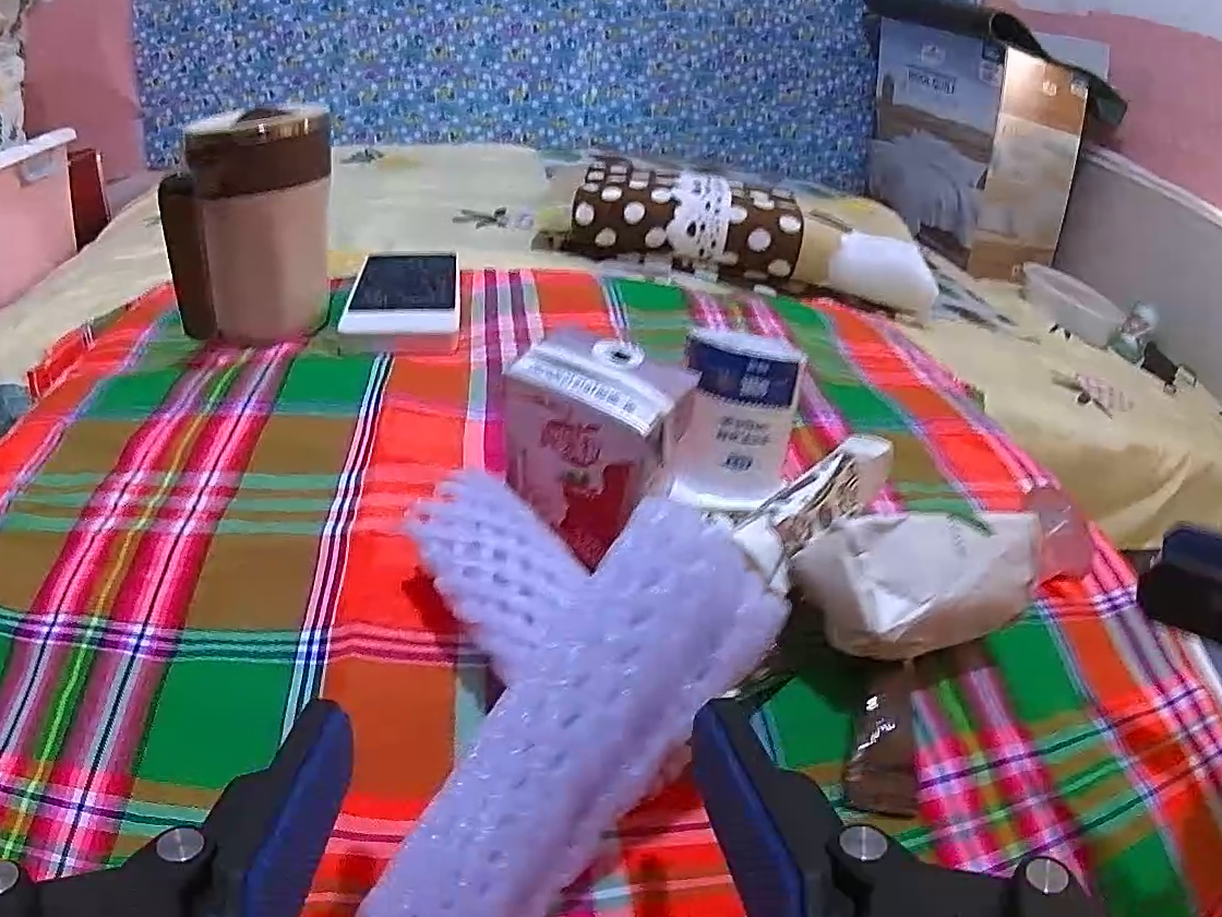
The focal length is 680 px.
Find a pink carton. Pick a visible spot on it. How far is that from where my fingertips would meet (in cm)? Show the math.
Where the fingertips would meet: at (527, 711), depth ≈ 13.1 cm
Pink carton: at (598, 417), depth ≈ 19.1 cm
Ahead = object depth − fingertip depth = 19.1 − 13.1 = 6.0 cm
Right of the fingertips ≈ 2.0 cm
Down from the fingertips ≈ -6.9 cm
Straight-line distance = √(ahead² + right² + down²) = √(6.0² + 2.0² + (-6.9)²) = 9.4 cm
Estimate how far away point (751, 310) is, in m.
0.404
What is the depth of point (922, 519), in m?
0.183
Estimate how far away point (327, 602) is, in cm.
21.6
